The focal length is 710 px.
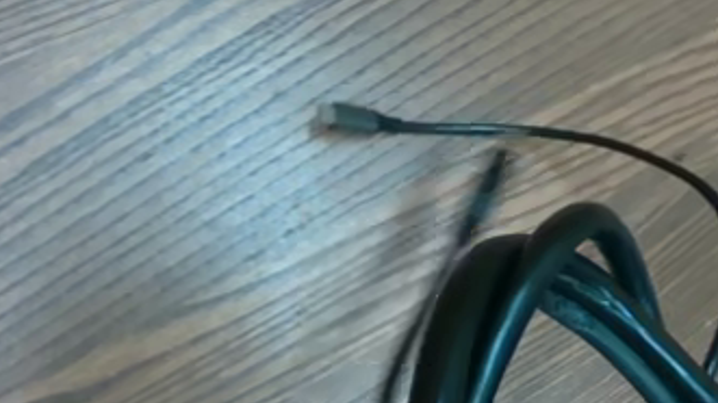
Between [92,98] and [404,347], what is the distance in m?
0.172

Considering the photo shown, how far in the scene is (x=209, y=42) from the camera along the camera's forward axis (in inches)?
12.50

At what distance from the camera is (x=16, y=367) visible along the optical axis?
0.950 ft

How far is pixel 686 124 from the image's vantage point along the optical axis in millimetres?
366

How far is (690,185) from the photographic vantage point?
0.362 m

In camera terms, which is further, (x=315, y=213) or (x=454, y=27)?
(x=454, y=27)

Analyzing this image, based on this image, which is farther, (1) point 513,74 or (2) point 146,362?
(1) point 513,74

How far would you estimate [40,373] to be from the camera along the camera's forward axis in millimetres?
291

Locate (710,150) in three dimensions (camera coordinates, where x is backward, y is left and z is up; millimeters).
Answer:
(-367, -193, 28)

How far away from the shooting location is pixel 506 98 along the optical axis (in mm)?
345

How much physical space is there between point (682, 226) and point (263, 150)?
0.220 metres

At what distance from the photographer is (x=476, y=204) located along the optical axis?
33.6 centimetres

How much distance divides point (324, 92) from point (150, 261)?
10.5 centimetres

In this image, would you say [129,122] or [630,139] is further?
[630,139]

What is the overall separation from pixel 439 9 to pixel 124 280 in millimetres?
189

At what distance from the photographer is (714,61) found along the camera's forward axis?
37.4cm

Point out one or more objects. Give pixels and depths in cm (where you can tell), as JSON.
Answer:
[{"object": "cords", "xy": [612, 297]}, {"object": "small plug", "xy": [339, 124], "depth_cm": 32.6}]

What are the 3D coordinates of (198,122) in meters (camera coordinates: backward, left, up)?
(-0.313, 0.068, 0.034)
